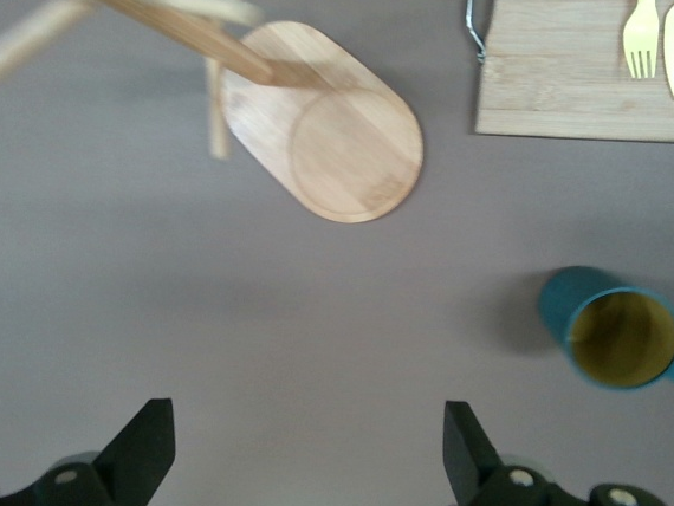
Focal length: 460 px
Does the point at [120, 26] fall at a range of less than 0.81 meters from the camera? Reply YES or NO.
YES.
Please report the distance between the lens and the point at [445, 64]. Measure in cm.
About 42.1 centimeters.
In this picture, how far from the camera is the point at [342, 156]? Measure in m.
About 0.444 meters.
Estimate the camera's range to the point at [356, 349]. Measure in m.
About 0.485 meters.
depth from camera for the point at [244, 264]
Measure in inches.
About 19.4 inches.
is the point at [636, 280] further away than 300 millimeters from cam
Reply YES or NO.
YES.
